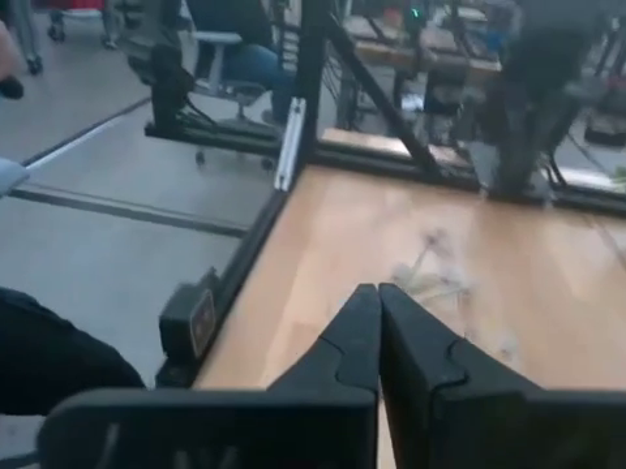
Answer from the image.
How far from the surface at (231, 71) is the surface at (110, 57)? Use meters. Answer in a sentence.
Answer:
The segment joining the surface at (110, 57) and the surface at (231, 71) has a length of 2.49 m.
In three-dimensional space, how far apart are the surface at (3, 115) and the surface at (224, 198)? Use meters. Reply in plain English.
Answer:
Straight-line distance, the surface at (3, 115) to the surface at (224, 198): 1.78 m.
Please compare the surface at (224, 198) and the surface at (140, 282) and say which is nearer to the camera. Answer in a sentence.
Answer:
Between the surface at (140, 282) and the surface at (224, 198), the nearer to the camera turns out to be the surface at (140, 282).
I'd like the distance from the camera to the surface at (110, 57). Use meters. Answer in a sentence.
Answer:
The depth at the surface at (110, 57) is 4.16 m.
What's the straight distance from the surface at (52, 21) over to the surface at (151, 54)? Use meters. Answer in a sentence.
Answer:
The surface at (52, 21) and the surface at (151, 54) are 4.70 m apart.
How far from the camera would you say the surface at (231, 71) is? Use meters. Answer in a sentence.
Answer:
Measured from the camera, the surface at (231, 71) is 2.34 m away.
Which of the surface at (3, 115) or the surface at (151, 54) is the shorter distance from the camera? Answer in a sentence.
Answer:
Weighing the surface at (3, 115) against the surface at (151, 54) for camera distance, the nearer is the surface at (151, 54).
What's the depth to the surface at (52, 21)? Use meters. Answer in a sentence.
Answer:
The depth of the surface at (52, 21) is 4.32 m.
